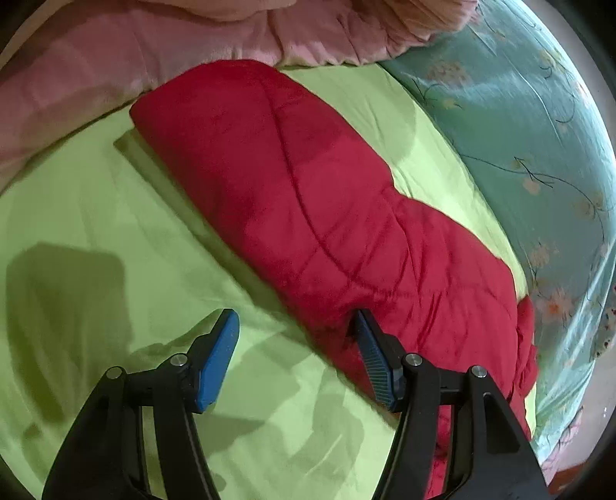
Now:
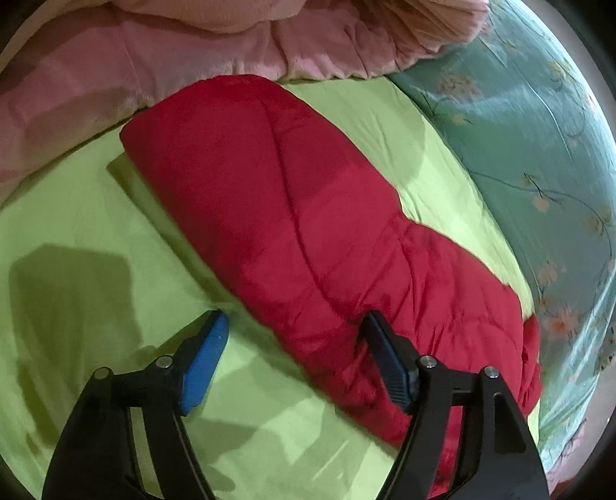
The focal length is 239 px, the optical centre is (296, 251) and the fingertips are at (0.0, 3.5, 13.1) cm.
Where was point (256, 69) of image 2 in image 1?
[253, 55]
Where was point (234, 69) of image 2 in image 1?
[233, 55]
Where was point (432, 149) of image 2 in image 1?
[423, 132]
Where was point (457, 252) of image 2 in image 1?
[449, 224]
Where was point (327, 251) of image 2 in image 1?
[326, 212]
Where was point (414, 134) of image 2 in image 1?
[405, 118]
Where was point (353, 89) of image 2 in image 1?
[345, 75]
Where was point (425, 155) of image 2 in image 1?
[416, 138]
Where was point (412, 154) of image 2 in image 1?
[404, 135]
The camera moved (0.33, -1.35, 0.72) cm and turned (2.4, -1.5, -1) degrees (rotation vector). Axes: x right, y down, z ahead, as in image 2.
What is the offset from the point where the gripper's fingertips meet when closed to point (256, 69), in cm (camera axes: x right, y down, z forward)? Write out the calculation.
Match in image 1: (253, 55)
Lens distortion: too large to triangulate
Depth ~ 15.9 cm
Right of the camera ~ -3.5 cm
Down from the camera ~ -15.8 cm
Offset = (right, down, depth) - fingertips = (-3.5, -15.8, 15.9) - (0.0, 3.5, 13.1) = (-3.5, -19.3, 2.8) cm
Between the fingers? no
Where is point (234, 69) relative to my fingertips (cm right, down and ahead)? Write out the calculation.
Match in image 1: (233, 55)
Lens distortion: too large to triangulate
Depth ~ 14.5 cm
Right of the camera ~ -5.0 cm
Down from the camera ~ -14.7 cm
Offset = (right, down, depth) - fingertips = (-5.0, -14.7, 14.5) - (0.0, 3.5, 13.1) = (-5.0, -18.2, 1.4) cm
Between the fingers? no
